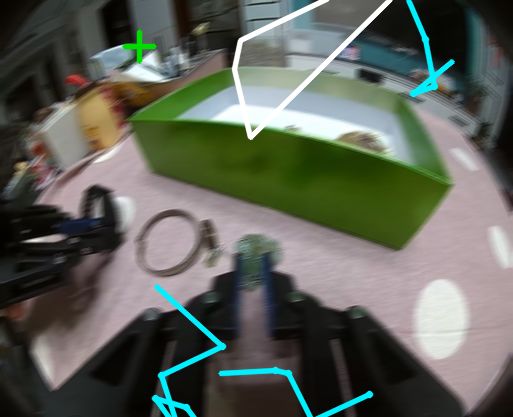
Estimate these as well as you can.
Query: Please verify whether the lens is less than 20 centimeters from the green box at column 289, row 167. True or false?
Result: true
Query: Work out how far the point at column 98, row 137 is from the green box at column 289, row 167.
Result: 35.3 centimeters
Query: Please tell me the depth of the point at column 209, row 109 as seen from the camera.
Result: 27.1 centimeters
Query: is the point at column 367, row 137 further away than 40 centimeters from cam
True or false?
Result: false
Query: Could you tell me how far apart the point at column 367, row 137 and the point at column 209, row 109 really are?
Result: 22.6 centimeters
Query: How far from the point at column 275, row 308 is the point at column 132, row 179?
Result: 22.5 centimeters
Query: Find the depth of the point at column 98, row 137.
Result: 26.1 centimeters
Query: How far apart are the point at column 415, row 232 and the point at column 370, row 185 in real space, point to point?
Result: 5.5 centimeters
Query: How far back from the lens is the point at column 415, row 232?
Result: 10.3 centimeters
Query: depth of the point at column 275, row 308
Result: 7.4 centimeters
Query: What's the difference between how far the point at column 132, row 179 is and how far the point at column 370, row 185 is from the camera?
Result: 11.2 centimeters
